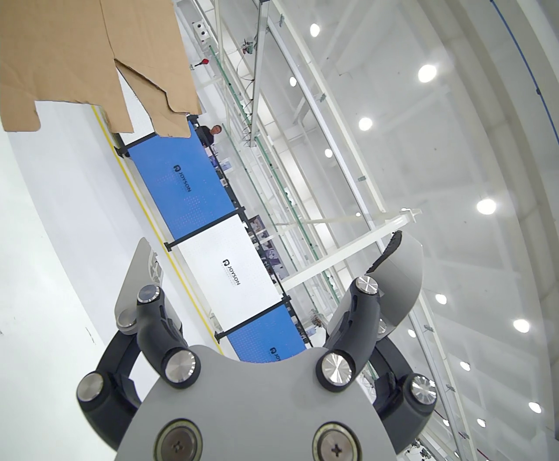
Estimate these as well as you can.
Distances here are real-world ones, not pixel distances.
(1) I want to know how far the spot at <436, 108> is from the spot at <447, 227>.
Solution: ~6.2 feet
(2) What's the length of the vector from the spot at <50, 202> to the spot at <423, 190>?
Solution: ~15.2 feet
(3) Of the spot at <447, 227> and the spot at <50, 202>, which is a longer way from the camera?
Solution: the spot at <447, 227>
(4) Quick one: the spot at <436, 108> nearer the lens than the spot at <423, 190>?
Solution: yes
